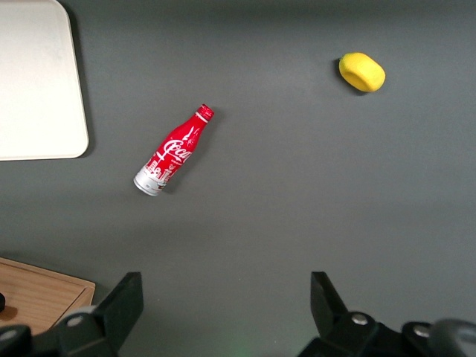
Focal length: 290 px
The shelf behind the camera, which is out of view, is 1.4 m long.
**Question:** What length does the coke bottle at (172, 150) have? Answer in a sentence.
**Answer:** The real-world length of the coke bottle at (172, 150) comes to approximately 189mm.

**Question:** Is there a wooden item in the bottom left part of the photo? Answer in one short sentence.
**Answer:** Yes, there is a wooden item at the bottom left.

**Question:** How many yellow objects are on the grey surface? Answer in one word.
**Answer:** One

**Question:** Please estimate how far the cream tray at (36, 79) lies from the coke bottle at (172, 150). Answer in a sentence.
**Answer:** Going straight from the cream tray at (36, 79) to the coke bottle at (172, 150) covers 275mm.

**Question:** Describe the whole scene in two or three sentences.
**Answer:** A grey surface is seen from above, with a red and white bottle lying near the middle and a lemon-like yellow object at the upper right. Part of a pale tray or board is at the upper left, and a wooden item is at the lower left. Black gripper parts reach in along the bottom edge.

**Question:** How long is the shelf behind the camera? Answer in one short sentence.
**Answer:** The shelf behind the camera is 1.4 m long.

